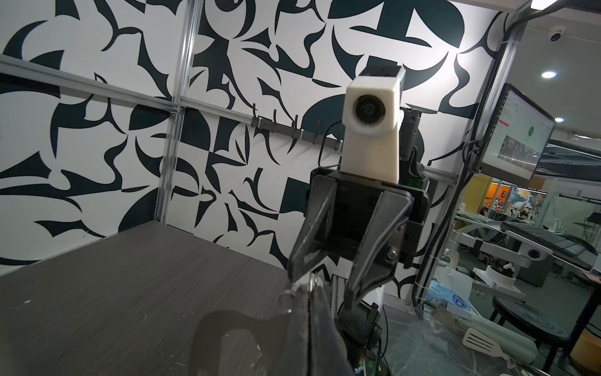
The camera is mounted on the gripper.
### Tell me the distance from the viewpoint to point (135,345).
0.391 m.

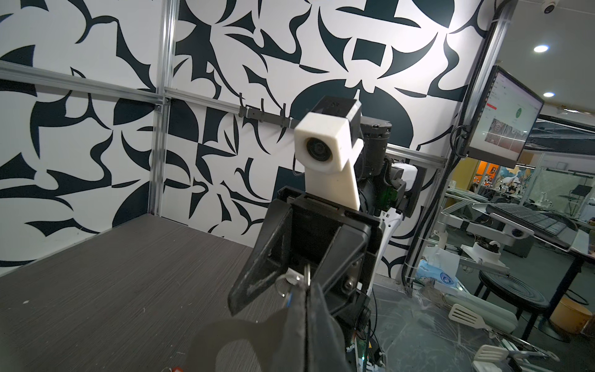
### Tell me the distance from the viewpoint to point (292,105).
0.725 m.

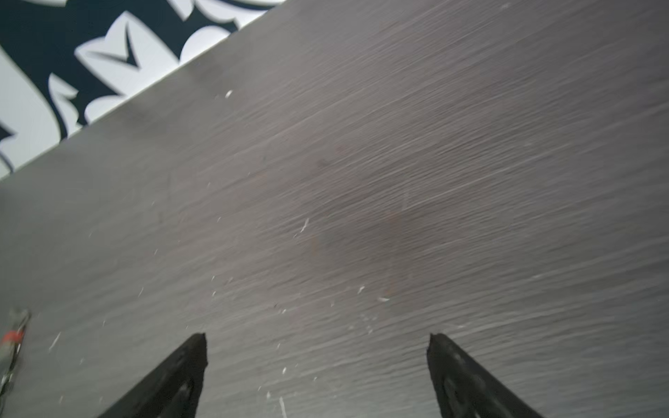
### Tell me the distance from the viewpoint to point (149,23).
0.336 m.

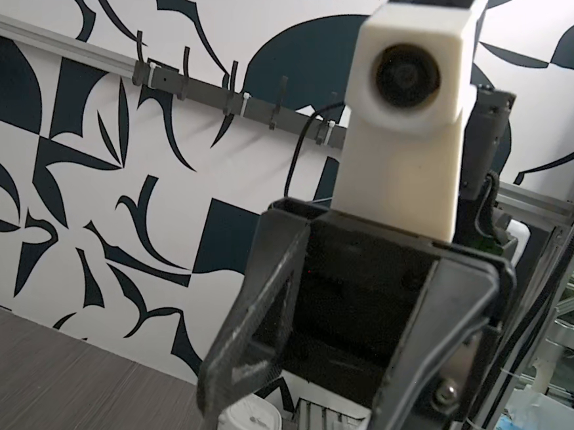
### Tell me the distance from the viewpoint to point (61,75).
0.737 m.

